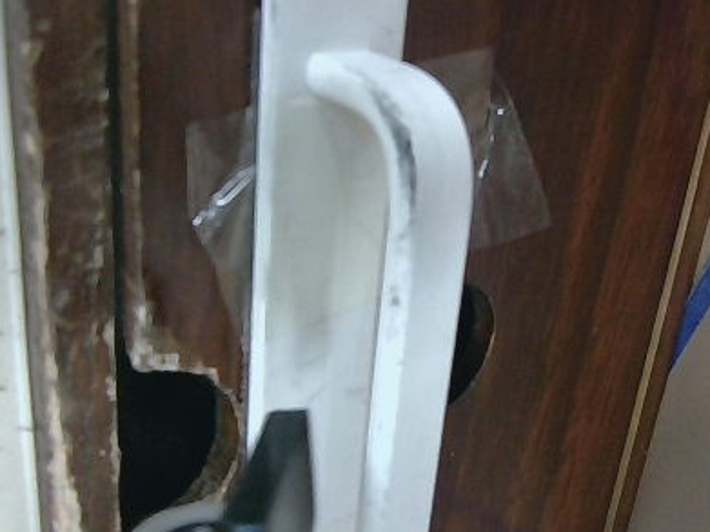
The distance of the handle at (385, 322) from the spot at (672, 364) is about 18.3 cm.
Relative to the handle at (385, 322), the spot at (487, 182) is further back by 3.3 cm.
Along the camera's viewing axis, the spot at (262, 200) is 15.2 cm out.
